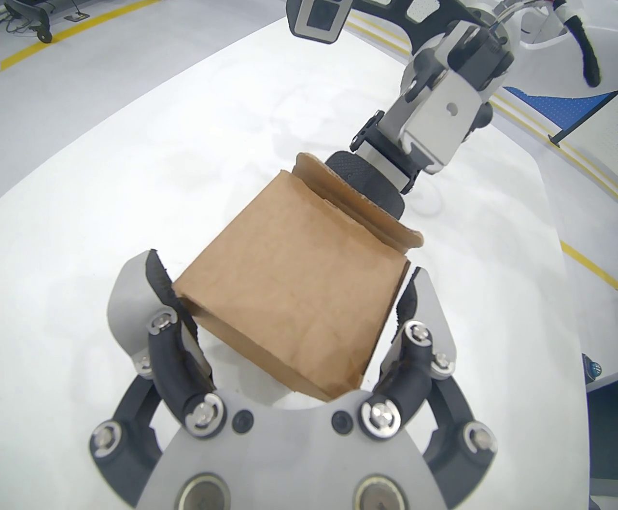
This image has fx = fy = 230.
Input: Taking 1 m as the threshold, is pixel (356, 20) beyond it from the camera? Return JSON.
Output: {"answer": true}
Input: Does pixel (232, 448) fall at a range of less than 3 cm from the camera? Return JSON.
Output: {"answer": false}
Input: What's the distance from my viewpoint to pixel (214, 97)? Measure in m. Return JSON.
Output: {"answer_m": 0.25}
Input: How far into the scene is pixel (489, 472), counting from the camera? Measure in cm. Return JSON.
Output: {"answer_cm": 16}
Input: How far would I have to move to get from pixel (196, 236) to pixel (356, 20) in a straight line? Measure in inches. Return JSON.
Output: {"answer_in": 125}
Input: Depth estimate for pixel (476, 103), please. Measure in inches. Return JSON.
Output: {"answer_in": 4}
